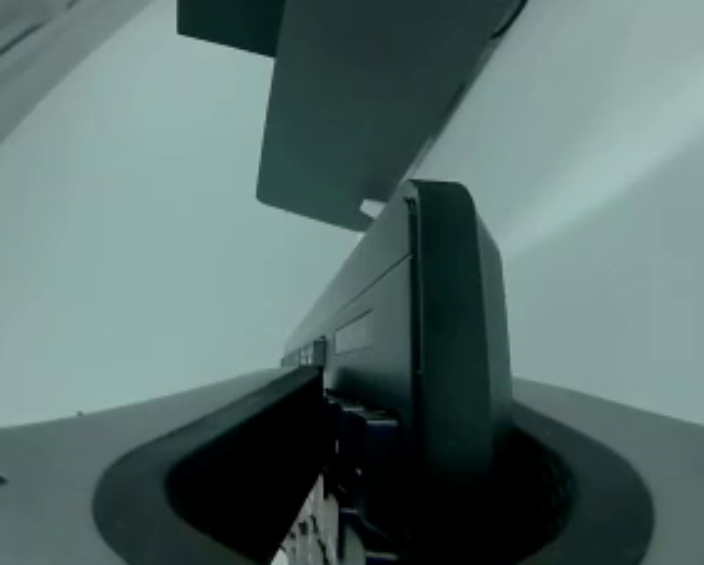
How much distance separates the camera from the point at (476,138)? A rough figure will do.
38 cm
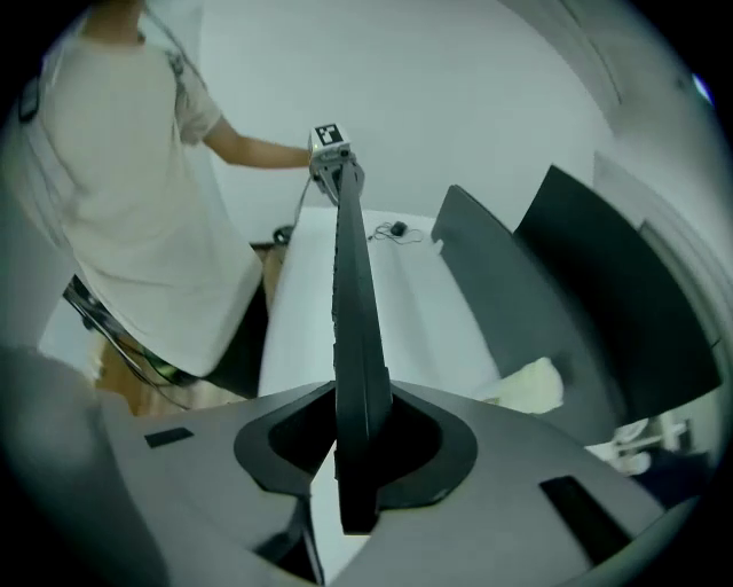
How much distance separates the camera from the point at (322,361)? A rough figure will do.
37 cm
